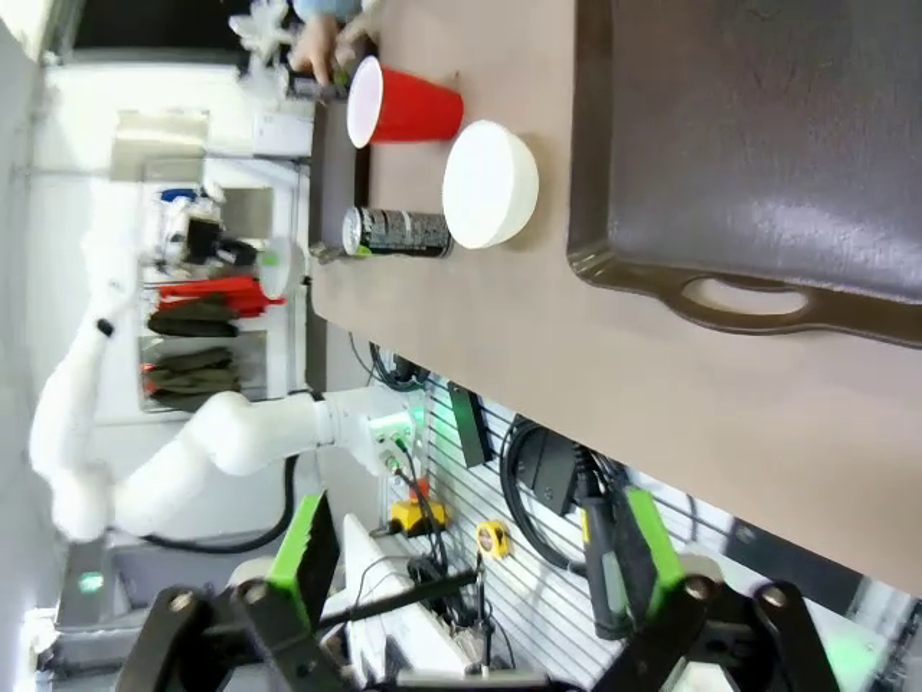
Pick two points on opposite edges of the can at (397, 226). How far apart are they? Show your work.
Actual size ≈ 4.6 cm
Opposite edges: (397, 253), (398, 210)
Apparent size = √((398 - 397)² + (253 - 210)²) = 43 px
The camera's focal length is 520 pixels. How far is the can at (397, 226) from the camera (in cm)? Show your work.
Distance = focal length · actual size / apparent size = 520 · 4.6 / 43 = 55.6 cm
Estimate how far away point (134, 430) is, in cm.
370.5
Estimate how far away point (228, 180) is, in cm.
356.9
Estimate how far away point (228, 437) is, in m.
0.81
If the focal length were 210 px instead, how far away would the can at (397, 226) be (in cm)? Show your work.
Distance = focal length · actual size / apparent size = 210 · 4.6 / 43 = 22.5 cm
